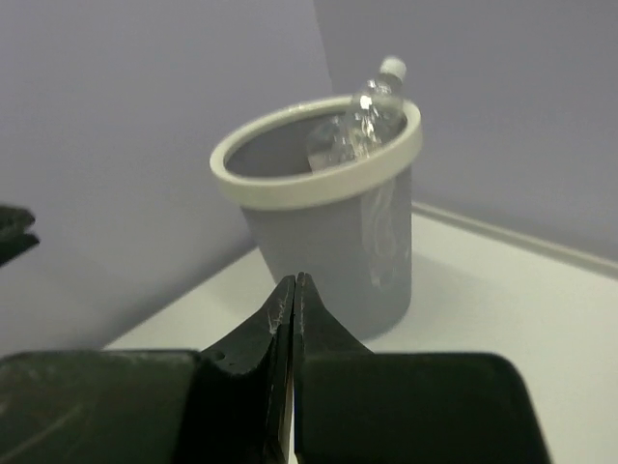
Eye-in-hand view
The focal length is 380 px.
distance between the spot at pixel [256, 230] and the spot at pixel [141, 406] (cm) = 40.4
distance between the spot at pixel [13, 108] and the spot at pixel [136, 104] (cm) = 15.4
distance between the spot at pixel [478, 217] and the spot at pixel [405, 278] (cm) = 26.2
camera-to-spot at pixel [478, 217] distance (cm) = 68.6
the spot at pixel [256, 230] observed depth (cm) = 43.2
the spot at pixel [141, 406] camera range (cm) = 3.1
